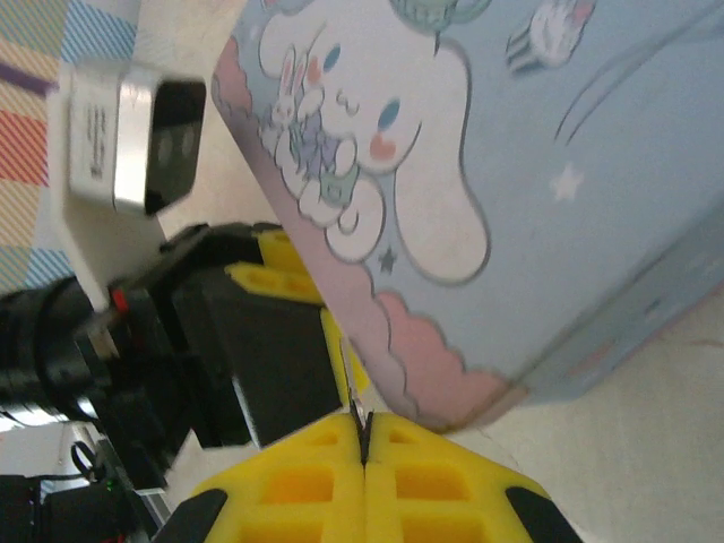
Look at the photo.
From the viewpoint of this photo, the spot at (684,425) is 4.9 inches away.
The distance from the spot at (490,167) to the spot at (217,184) is 12.4 inches.
The z-distance from the camera to the spot at (507,378) is 3.3 inches.
